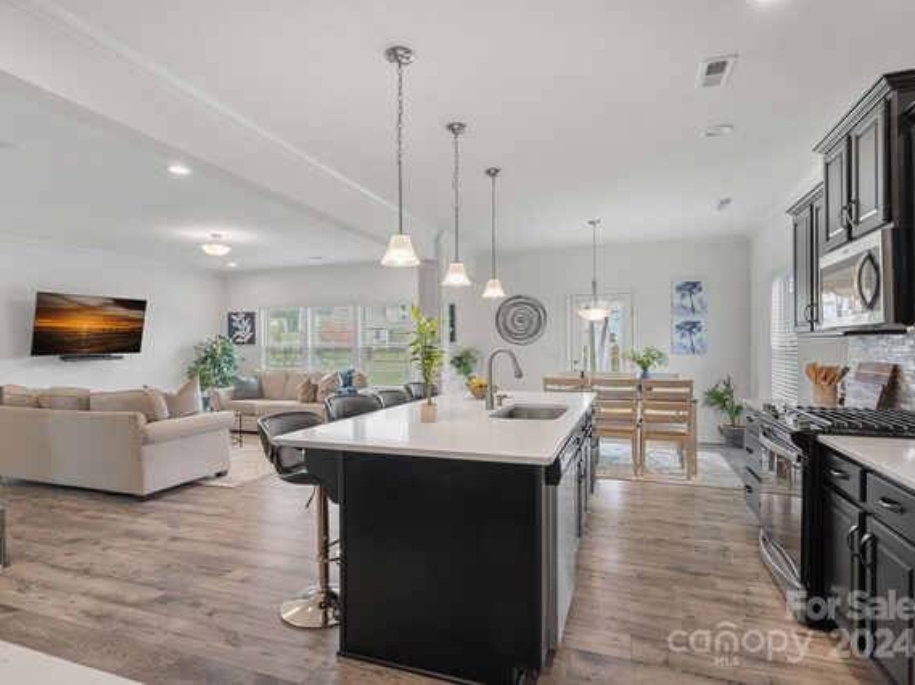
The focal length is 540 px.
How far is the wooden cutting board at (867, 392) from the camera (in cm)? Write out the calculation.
Endpoints: (845, 392), (883, 397)
Physical span ≈ 23.5 cm
Apparent span = √((883 - 845)² + (397 - 392)²) = 38 px
Distance from the camera = focal length · physical span / apparent span = 540 · 23.5 / 38 = 333.9 cm
